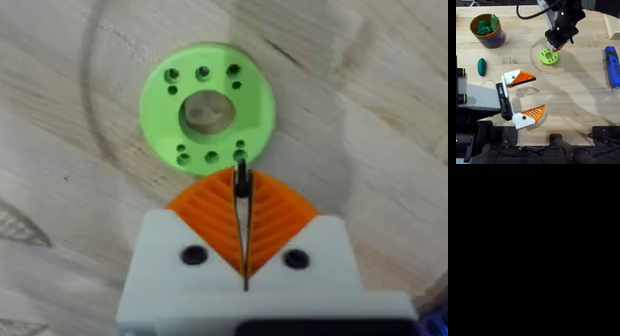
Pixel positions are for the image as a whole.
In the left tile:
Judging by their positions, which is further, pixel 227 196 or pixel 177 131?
pixel 177 131

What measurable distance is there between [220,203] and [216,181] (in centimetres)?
1.3

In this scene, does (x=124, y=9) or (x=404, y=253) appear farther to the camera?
(x=404, y=253)

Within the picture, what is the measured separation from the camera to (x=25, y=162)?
27.5 cm

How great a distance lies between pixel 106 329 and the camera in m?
0.358

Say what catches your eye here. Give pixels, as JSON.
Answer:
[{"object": "small dark screw", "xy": [241, 180]}]

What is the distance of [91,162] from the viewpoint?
275 mm

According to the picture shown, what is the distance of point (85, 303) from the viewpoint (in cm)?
34.1

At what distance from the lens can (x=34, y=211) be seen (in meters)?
0.295

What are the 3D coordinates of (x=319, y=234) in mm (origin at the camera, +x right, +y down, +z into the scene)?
(39, 28, 151)

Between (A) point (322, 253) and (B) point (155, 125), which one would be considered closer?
(A) point (322, 253)

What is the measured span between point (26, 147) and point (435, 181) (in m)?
0.309

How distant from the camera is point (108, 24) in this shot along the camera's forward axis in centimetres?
23.0

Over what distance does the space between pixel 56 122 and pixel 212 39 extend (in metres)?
0.123

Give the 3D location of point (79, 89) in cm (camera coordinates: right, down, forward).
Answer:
(-9.6, -5.3, 24.9)

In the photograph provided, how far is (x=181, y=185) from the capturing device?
284 millimetres

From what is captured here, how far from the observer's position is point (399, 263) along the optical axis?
322mm

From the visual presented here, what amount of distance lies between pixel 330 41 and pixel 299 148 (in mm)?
77
